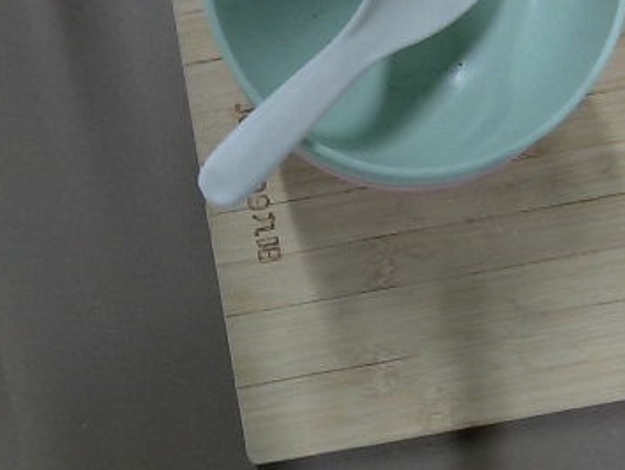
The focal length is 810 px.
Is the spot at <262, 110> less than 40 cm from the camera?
Yes
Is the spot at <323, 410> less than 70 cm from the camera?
Yes
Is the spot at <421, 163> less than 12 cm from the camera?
No
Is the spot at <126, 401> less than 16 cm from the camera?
No
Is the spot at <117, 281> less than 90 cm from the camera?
Yes
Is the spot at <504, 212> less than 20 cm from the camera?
No
